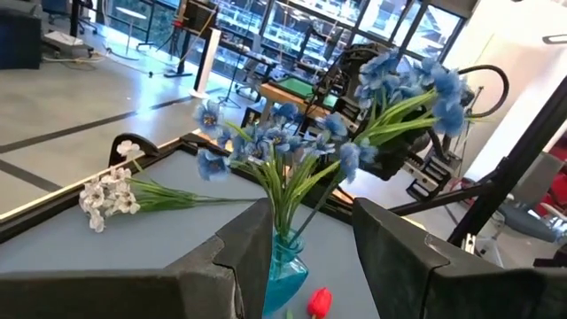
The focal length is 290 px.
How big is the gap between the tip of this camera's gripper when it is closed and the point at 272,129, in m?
0.21

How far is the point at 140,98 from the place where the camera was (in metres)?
3.12

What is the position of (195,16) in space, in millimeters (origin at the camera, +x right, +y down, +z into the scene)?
(-1188, -1901, 3714)

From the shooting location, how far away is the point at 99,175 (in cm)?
51.3

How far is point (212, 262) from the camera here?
61mm

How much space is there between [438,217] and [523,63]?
2.77m

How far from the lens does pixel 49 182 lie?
1580 millimetres

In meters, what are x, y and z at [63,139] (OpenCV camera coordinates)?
(-1.553, -0.158, 1.975)

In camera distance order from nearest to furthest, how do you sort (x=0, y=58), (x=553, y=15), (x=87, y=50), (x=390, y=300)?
(x=390, y=300) < (x=0, y=58) < (x=87, y=50) < (x=553, y=15)

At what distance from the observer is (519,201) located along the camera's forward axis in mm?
2908

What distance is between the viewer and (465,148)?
464.9 cm

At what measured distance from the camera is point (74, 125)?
2191mm

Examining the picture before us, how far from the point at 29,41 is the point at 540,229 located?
5029mm

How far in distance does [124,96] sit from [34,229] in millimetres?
3081

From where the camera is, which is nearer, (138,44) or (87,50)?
(87,50)

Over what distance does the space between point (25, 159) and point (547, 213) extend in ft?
15.13

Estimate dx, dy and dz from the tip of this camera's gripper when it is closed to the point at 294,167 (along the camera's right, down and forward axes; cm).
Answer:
(-0.1, -1.4, 21.0)

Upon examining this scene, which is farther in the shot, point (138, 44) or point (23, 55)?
point (138, 44)

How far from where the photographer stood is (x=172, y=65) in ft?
15.20

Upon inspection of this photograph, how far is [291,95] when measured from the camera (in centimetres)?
204.7

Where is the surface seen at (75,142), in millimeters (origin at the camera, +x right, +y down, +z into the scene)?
(-1485, -141, 2001)

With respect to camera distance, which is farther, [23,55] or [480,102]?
[480,102]

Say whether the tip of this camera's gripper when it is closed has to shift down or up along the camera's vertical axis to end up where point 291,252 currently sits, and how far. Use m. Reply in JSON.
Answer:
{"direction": "down", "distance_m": 0.095}

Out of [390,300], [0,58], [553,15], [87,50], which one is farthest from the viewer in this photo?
[553,15]

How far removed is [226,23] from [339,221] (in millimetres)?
4487

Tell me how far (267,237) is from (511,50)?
5.56 m

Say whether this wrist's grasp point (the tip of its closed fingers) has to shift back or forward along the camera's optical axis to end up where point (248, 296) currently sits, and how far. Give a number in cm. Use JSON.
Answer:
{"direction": "back", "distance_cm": 4.1}
